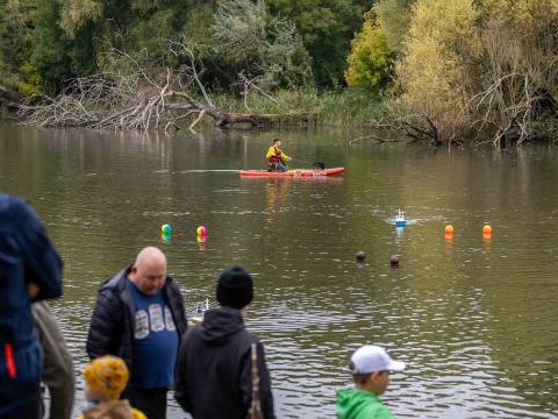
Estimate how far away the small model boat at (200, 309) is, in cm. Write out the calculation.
Endpoints: (207, 298), (192, 323)
Real size ≈ 40.9 cm
Size in pixels = sqrt((207 - 192)^2 + (323 - 298)^2) = 29 px
Focal length ≈ 1080 px
Depth = focal length * real size / size in pixels = 1080 * 40.9 / 29 = 1523.2 cm
